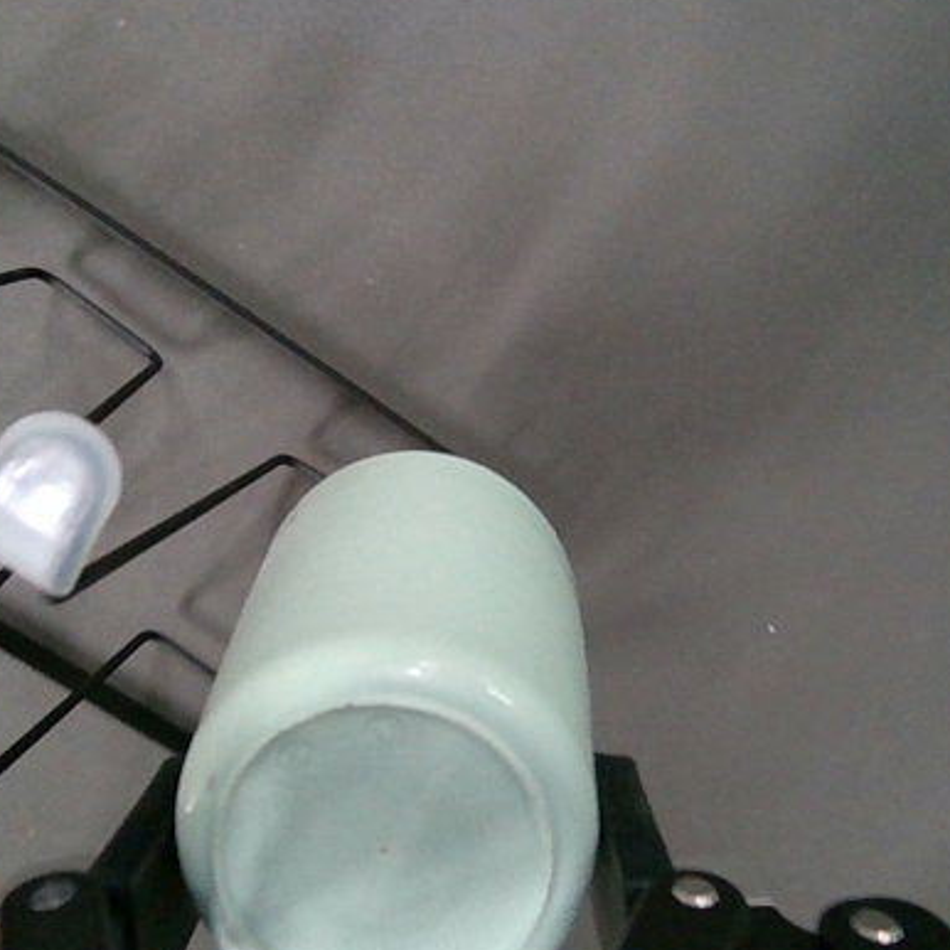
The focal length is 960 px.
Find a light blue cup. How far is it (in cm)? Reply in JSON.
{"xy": [390, 820], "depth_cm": 12.1}
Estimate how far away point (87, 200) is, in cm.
27.2
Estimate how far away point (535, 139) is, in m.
0.27
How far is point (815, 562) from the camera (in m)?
0.31
